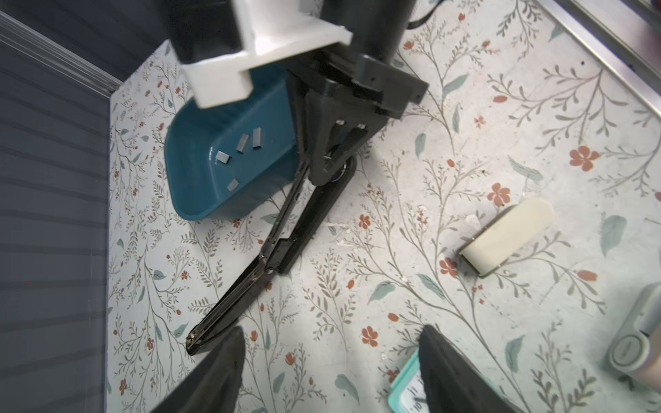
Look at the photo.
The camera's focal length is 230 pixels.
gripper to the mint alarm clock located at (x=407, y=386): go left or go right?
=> right
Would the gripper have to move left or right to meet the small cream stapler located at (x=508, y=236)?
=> Should be right.
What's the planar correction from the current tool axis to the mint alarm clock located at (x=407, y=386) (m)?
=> Shift 0.061 meters right and 0.111 meters down.
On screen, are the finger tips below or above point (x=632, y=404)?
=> The finger tips appear above point (x=632, y=404) in the frame.
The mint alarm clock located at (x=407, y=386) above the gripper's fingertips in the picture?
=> No.
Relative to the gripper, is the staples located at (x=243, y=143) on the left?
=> yes
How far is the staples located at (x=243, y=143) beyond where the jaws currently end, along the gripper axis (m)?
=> 0.280 meters ahead.
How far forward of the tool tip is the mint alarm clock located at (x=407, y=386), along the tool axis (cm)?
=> That'd be 4.1 centimeters.
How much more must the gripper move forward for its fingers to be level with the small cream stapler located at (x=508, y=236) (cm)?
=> 7.7 centimeters or so.
